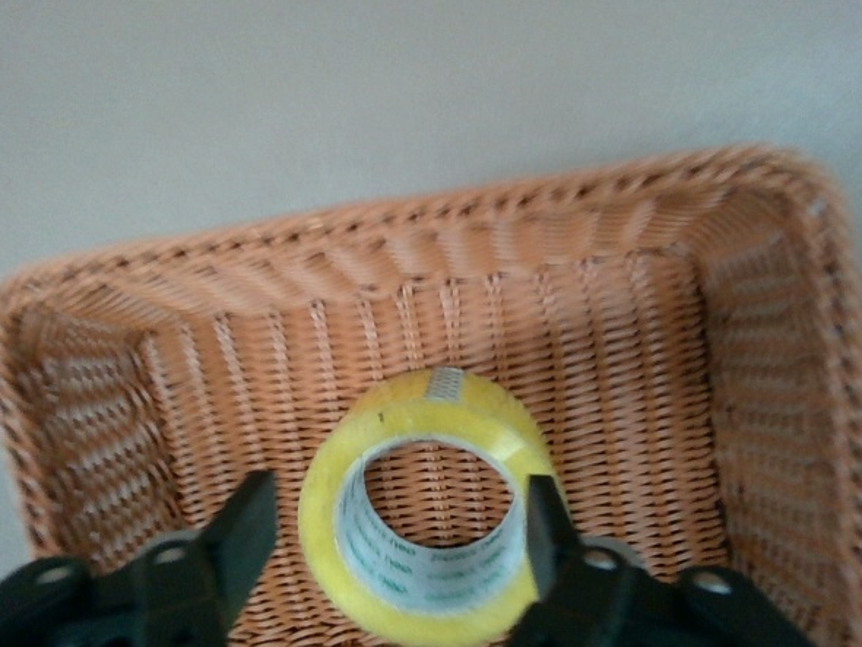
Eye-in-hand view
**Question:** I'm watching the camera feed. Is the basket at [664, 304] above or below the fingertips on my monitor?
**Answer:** above

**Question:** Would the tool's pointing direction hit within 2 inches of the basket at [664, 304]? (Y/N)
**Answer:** N

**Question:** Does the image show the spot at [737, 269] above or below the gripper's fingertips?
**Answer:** above

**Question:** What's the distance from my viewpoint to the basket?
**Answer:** 10.4 inches

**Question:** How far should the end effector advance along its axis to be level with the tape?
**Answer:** 2.9 inches

